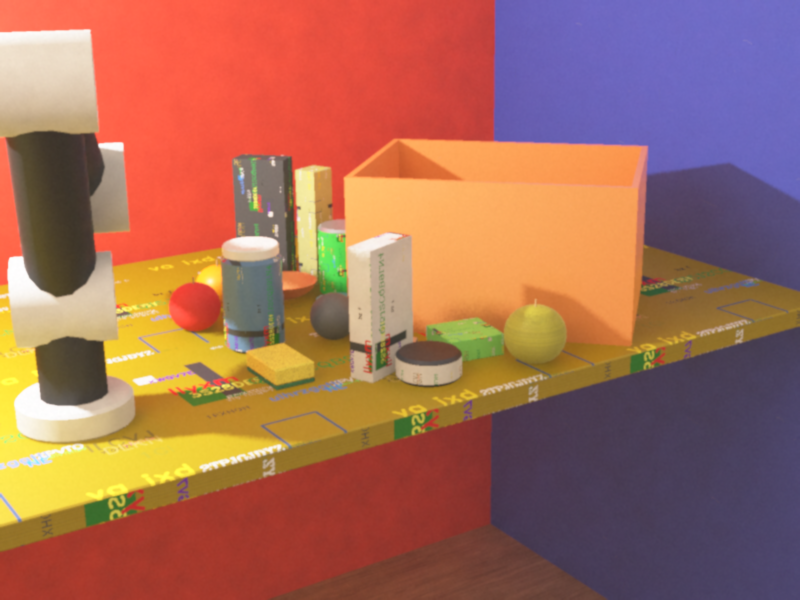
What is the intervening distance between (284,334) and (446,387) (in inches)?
10.67

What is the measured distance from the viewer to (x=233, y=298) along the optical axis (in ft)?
5.443

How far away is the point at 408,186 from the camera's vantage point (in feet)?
5.570

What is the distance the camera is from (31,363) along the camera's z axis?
1.662 meters

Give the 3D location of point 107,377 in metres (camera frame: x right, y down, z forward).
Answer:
(-0.356, 0.094, 1.511)

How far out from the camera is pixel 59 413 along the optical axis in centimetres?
140.6

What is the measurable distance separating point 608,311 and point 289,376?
0.448 meters

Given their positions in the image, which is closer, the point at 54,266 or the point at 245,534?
the point at 54,266

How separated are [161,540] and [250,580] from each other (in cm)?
22.7

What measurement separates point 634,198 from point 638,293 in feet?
0.882

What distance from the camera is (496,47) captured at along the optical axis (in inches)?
96.13

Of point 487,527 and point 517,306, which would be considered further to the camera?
point 487,527

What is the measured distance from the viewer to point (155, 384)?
1.582 m

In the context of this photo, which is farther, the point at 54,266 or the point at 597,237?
the point at 597,237

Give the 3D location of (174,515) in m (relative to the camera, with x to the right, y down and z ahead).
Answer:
(-0.419, 0.401, 2.308)

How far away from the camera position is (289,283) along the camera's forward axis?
196.8 centimetres

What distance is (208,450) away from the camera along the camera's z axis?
138.8cm
